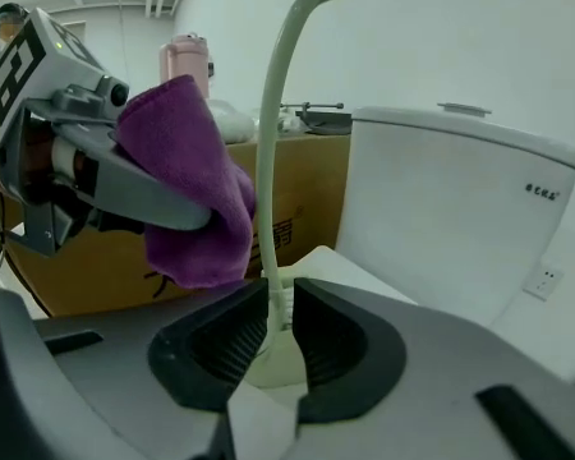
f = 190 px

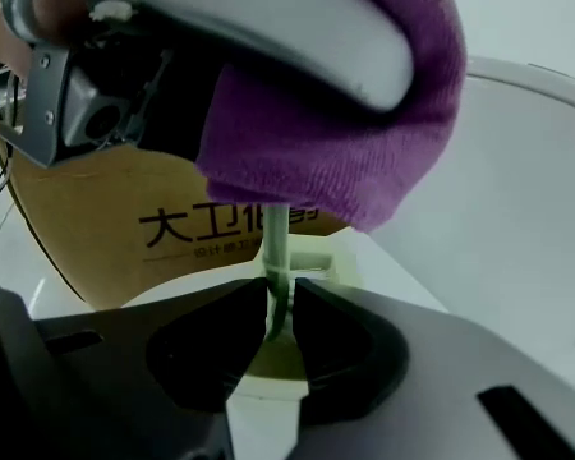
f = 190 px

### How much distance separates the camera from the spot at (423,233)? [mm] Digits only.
268

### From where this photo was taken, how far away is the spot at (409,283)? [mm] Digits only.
260

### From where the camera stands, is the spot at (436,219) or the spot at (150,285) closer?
spot at (436,219)

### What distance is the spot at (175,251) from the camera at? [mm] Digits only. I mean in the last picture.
320

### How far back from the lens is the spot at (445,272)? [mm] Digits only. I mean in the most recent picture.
244

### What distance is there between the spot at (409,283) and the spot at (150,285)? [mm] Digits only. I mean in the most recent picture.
452

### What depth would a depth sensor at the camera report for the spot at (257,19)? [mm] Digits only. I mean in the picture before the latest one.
624

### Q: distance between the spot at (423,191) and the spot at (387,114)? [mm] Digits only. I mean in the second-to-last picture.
134

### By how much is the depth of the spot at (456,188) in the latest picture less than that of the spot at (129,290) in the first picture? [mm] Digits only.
91

